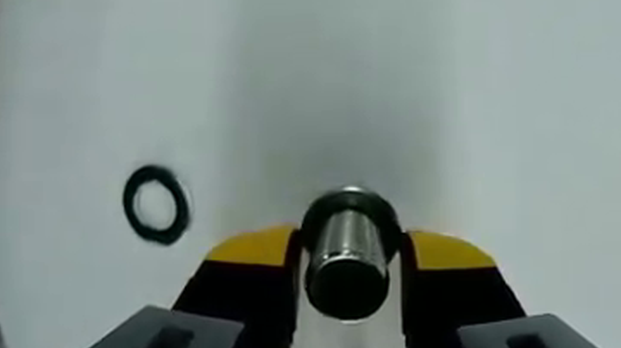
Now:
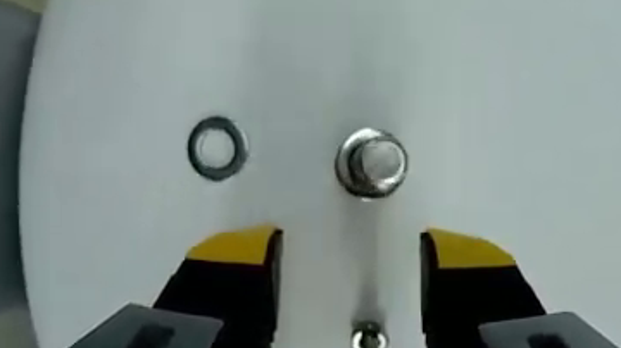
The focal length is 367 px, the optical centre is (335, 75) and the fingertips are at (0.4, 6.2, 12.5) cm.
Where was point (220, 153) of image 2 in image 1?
[161, 212]
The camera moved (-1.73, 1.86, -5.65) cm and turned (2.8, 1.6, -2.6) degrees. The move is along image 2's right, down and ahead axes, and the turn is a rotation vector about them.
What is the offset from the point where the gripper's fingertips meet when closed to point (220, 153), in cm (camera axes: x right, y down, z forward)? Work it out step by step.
Same point in image 1: (161, 212)
Lens distortion: too large to triangulate
Estimated depth ≈ 18.9 cm
Right of the camera ≈ -6.2 cm
Down from the camera ≈ 4.3 cm
Offset = (right, down, depth) − fingertips = (-6.2, 4.3, 18.9) − (0.4, 6.2, 12.5) = (-6.6, -1.9, 6.4) cm
If I closed now, would that point be between the fingertips? no
